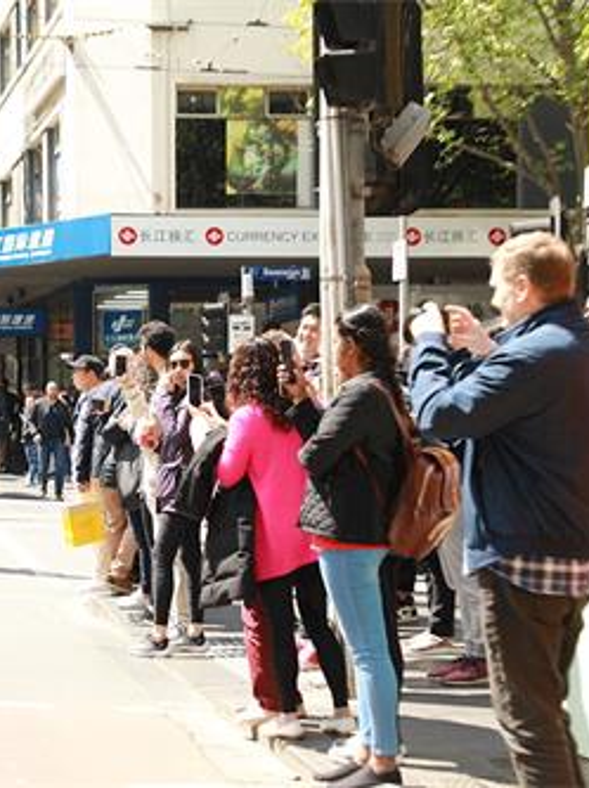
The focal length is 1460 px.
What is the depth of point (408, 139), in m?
7.22
